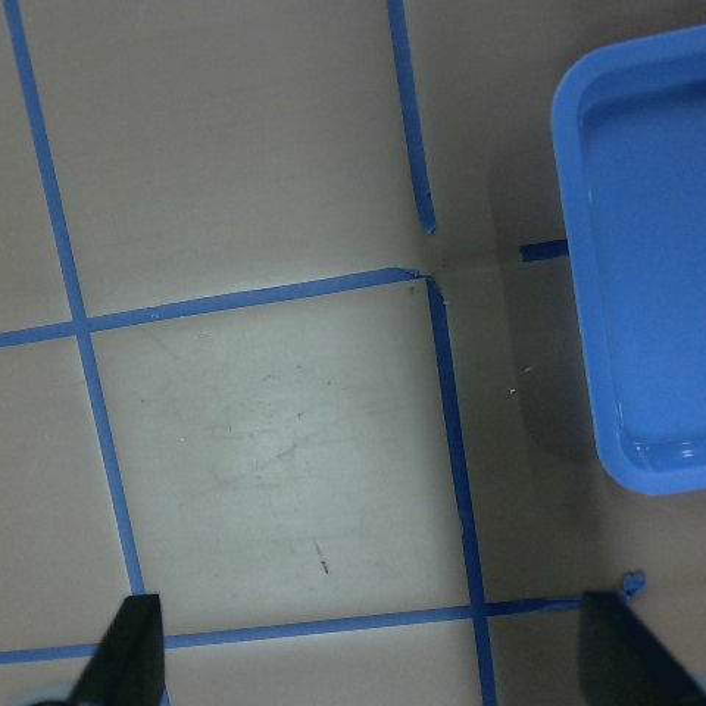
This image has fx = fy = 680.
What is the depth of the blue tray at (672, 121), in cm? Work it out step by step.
Actual size ≈ 26.5 cm
Edge pixels: (670, 33), (670, 491)
Apparent size = 491 − 33 = 458 px
Distance from the camera = focal length × actual size / apparent size = 680 × 26.5 / 458 = 39.3 cm
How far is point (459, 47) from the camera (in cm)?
41.6
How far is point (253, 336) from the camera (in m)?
0.459
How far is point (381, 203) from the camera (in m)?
0.436
